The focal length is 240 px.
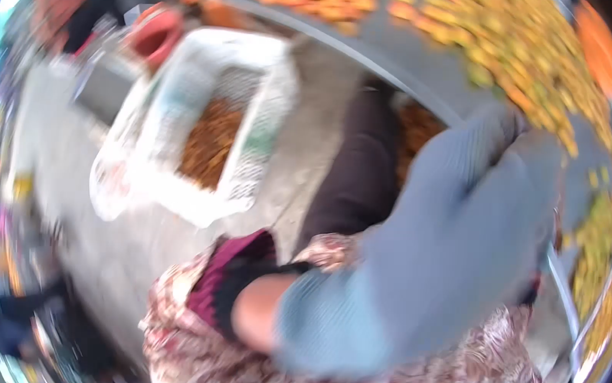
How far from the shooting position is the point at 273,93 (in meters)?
0.588

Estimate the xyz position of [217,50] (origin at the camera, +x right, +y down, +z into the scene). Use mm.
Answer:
(-292, -485, 661)

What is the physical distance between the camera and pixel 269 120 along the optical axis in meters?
0.642

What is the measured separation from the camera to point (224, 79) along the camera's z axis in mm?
835

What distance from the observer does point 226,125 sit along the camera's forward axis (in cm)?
78.8

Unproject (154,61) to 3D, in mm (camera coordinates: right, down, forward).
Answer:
(-464, -417, 542)

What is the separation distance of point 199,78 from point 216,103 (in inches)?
5.02

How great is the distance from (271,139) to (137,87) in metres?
0.484

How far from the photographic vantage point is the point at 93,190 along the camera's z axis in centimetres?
68.8

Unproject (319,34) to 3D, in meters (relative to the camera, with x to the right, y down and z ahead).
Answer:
(0.027, -0.277, 0.350)

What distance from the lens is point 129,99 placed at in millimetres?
568

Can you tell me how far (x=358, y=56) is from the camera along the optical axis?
340 mm

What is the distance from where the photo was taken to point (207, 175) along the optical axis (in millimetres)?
801

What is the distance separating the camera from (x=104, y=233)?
3.282ft
